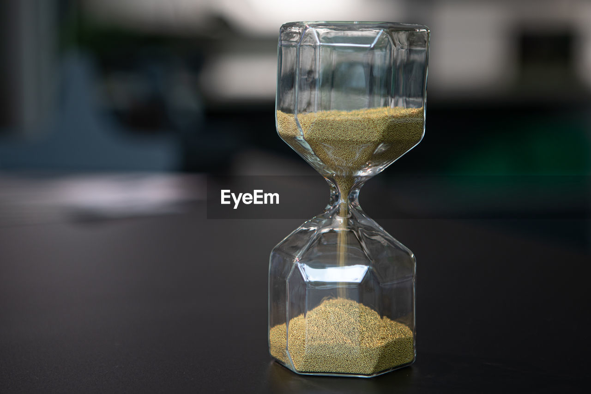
Compute the depth of the glass hourglass near (348,149) in camera coordinates. Use centimetres. Roughly is fine.
45 centimetres.
Give me a length estimate for the glass hourglass near (348,149). Use centimetres. Roughly is fine.
16 centimetres.
